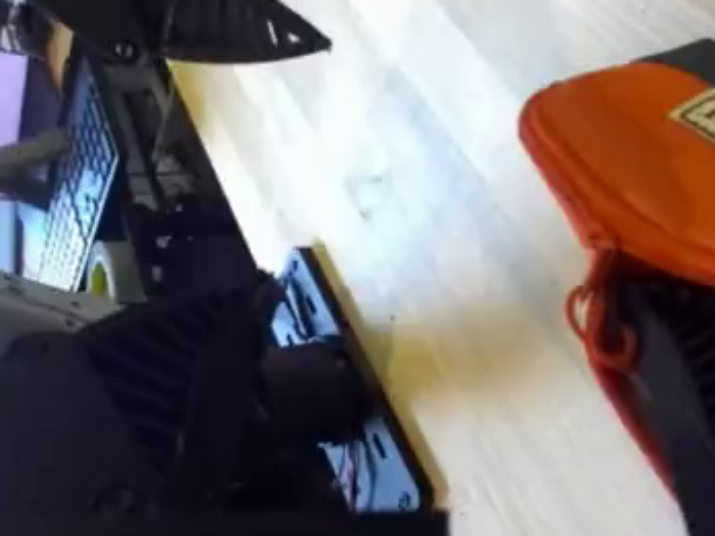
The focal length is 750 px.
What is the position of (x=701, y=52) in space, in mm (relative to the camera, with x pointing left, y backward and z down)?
(-128, -266, -81)

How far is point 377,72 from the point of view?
463 millimetres

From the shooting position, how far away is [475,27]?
1.267ft

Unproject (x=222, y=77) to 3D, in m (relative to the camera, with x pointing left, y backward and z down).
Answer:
(0.115, -0.659, -0.166)

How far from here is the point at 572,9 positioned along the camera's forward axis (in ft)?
1.084

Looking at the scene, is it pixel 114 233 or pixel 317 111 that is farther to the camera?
pixel 114 233

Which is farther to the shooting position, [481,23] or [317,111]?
[317,111]

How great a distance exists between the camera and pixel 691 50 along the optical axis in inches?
10.56

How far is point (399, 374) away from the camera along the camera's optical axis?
45.3 centimetres

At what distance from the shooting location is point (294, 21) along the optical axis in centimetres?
26.7

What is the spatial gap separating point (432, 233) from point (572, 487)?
15.6cm

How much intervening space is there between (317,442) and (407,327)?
0.323ft

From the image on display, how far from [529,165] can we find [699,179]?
0.154m

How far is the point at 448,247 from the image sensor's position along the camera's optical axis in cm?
41.1

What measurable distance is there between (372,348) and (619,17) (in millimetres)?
253

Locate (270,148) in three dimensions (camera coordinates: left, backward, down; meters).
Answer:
(0.066, -0.588, -0.092)

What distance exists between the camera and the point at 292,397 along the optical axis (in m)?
0.462

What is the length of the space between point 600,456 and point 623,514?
0.025m

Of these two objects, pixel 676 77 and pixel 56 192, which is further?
pixel 56 192

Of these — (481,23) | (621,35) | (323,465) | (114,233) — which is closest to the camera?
(621,35)

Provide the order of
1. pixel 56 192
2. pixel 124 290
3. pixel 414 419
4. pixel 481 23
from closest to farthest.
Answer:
pixel 481 23
pixel 414 419
pixel 124 290
pixel 56 192

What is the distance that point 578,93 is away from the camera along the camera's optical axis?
0.252 m

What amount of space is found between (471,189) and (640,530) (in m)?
0.183
